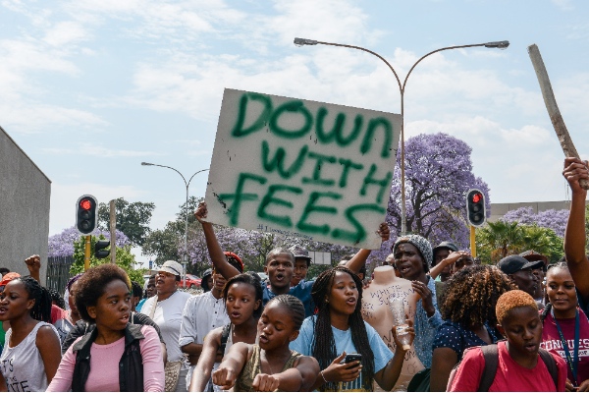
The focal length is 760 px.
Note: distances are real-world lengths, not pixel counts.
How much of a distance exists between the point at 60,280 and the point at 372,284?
1921 cm

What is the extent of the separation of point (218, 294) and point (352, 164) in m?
1.54

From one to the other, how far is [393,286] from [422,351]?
1.54ft

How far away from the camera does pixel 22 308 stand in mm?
4730

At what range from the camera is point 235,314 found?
4328 mm

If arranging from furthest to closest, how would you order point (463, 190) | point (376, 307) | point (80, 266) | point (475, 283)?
point (463, 190) → point (80, 266) → point (376, 307) → point (475, 283)

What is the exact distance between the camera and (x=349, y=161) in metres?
5.12

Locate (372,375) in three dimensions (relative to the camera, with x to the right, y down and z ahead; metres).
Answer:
(0.44, 1.00, 4.24)

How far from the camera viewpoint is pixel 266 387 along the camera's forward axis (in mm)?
3117

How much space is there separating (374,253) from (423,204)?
12.6ft

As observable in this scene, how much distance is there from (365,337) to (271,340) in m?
0.93

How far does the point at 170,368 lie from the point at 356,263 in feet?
7.79

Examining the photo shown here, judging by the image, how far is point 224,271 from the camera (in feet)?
17.3

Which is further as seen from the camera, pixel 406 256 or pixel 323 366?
pixel 406 256

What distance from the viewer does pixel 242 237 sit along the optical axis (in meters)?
54.6

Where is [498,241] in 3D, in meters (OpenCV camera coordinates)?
(9.26, 2.03, 34.53)

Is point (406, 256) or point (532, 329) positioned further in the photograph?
point (406, 256)

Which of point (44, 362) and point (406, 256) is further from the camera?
point (406, 256)

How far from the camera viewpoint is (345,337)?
434cm

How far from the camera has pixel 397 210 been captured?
3909 centimetres

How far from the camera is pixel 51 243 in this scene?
2557 inches

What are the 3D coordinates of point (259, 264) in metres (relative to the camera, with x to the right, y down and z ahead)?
(-2.53, 4.96, 55.19)

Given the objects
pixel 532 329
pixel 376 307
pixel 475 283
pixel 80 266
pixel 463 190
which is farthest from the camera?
pixel 463 190
